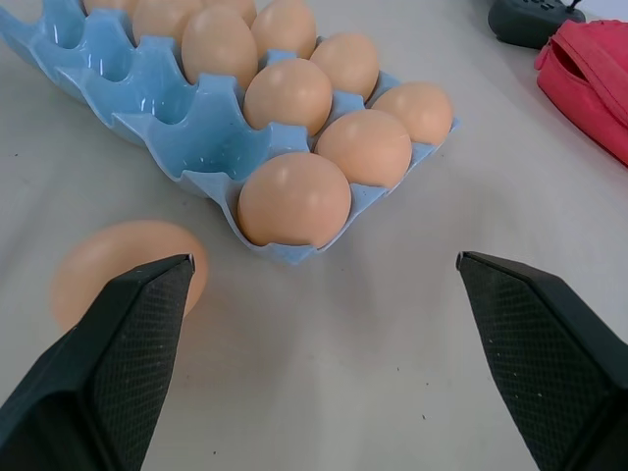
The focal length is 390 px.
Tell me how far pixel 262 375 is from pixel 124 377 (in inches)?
3.09

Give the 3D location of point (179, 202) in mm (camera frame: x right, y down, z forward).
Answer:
(-58, -14, 175)

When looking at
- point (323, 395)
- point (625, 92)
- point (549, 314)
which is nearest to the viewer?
point (549, 314)

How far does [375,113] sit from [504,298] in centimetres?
12.1

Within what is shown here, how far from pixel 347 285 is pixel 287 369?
4.4 centimetres

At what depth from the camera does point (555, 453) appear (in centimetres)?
6.4

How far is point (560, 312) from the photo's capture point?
0.214 ft

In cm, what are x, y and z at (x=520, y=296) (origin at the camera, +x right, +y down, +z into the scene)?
(4.1, 1.2, 7.4)

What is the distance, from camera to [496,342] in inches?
3.33

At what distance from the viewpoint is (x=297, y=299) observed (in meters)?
0.16

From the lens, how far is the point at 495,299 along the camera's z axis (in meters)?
0.09

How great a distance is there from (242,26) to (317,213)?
12.1cm

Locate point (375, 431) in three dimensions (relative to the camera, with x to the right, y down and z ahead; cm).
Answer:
(2.3, 6.7, 13.0)

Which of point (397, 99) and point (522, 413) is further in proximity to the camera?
point (397, 99)

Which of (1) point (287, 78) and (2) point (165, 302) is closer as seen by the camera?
(2) point (165, 302)

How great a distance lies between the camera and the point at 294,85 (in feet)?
0.59

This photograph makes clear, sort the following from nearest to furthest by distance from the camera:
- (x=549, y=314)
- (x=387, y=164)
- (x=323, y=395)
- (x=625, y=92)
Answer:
1. (x=549, y=314)
2. (x=323, y=395)
3. (x=387, y=164)
4. (x=625, y=92)

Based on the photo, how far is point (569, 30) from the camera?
11.60 inches

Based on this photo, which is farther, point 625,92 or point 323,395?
point 625,92

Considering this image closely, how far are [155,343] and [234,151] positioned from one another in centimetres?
12.9

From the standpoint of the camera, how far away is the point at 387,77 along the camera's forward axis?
0.751 feet

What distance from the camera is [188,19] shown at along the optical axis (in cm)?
20.4

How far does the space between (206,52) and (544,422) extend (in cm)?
20.0
